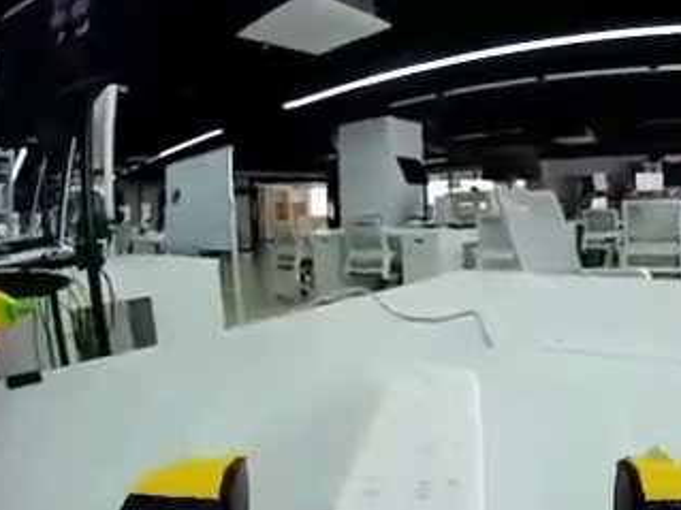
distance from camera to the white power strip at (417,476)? ~0.7 ft.
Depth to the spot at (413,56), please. ~14.1 ft.
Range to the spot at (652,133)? ~13.2 ft.
